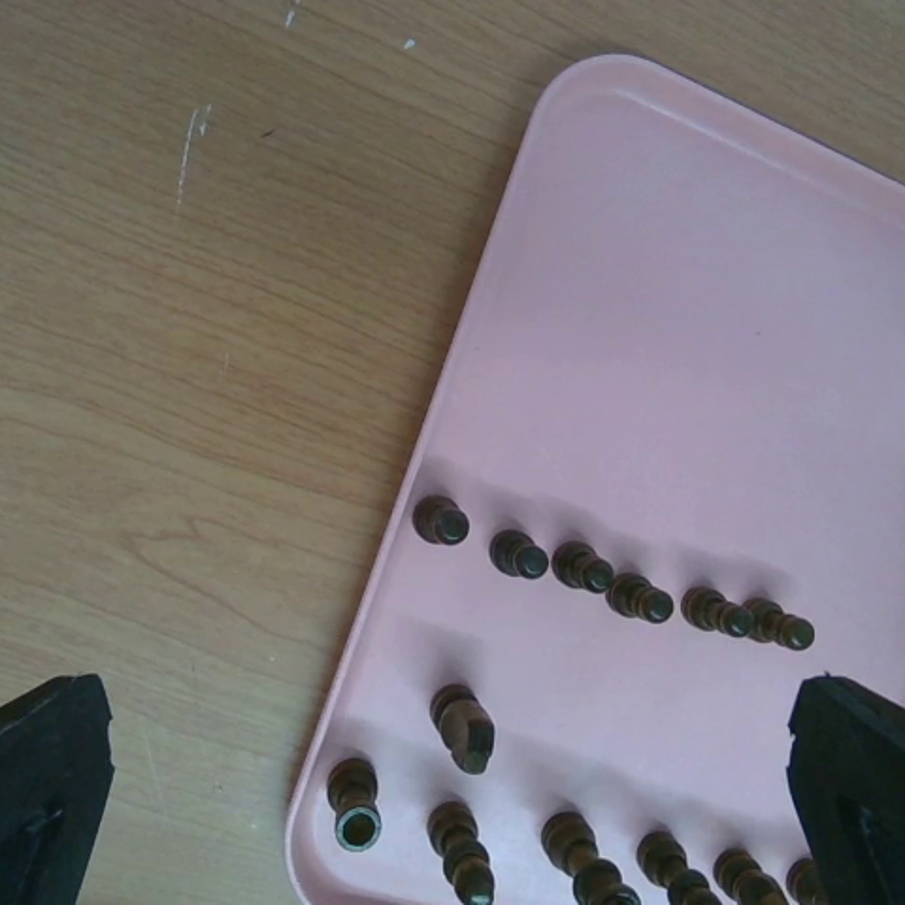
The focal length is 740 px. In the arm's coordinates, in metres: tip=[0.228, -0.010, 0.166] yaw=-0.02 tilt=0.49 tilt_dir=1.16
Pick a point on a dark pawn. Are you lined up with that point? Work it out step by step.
Dark pawn: pixel (442, 523)
Where the gripper would land: (359, 566)
Gap right in the picture ≈ 0.024 m
Gap up in the picture ≈ 0.015 m
Picture right, in the arm's axes = (cos(yaw), sin(yaw)) = (cos(-0.02), sin(-0.02)) = (1.000, -0.020)
Picture up, in the arm's axes = (-sin(yaw), cos(yaw)) = (0.020, 1.000)
Move = gap right · picture right + gap up · picture up = 0.024 · (1.000, -0.020) + 0.015 · (0.020, 1.000) = (0.024, 0.015) m
Goal = tip + move = (0.228, -0.010) + (0.024, 0.015) = (0.252, 0.005) m
Length of the move = √(0.024² + 0.015²) = 0.028 m
Lined up (within 0.02 m)? 0.028 ≥ 0.02, so no
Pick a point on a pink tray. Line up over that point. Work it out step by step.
Pink tray: pixel (743, 366)
Where the gripper would land: (359, 566)
Gap right in the picture ≈ 0.141 m
Gap up in the picture ≈ 0.070 m
Picture right, in the arm's axes = (cos(yaw), sin(yaw)) = (cos(-0.02), sin(-0.02)) = (1.000, -0.020)
Picture up, in the arm's axes = (-sin(yaw), cos(yaw)) = (0.020, 1.000)
Move = gap right · picture right + gap up · picture up = 0.141 · (1.000, -0.020) + 0.070 · (0.020, 1.000) = (0.142, 0.067) m
Goal = tip + move = (0.228, -0.010) + (0.142, 0.067) = (0.370, 0.057) m
Length of the move = √(0.142² + 0.067²) = 0.157 m
Lined up before moving (within 0.02 m)? 0.157 ≥ 0.02, so no
